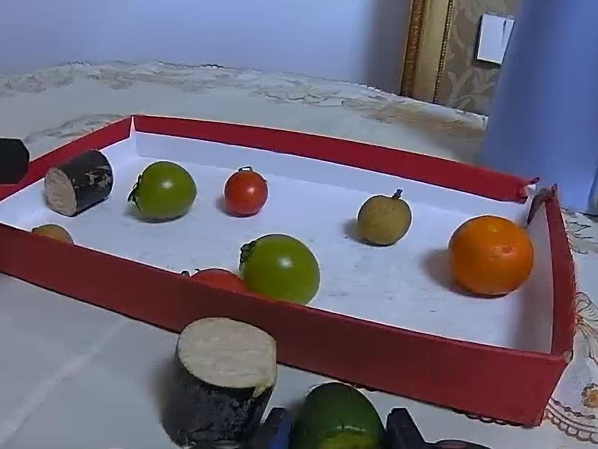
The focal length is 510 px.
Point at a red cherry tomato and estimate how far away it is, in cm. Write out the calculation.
Position in the image: (243, 191)
Opposite edges: (224, 191), (268, 191)
Size in pixels = 268 - 224 = 44 px
Physical size ~ 2.7 cm
Distance = focal length * physical size / size in pixels = 510 * 2.7 / 44 = 31.3 cm
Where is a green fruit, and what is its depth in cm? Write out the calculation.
Position in the image: (281, 268)
Opposite edges: (239, 258), (319, 275)
Size in pixels = sqrt((319 - 239)**2 + (275 - 258)**2) = 82 px
Physical size ~ 3.5 cm
Distance = focal length * physical size / size in pixels = 510 * 3.5 / 82 = 21.8 cm
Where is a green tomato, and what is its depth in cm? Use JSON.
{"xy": [164, 191], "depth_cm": 27.7}
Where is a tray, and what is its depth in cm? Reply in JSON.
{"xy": [451, 351], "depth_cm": 17.0}
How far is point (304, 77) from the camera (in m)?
0.71
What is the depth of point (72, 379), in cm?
18.1
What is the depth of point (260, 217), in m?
0.31
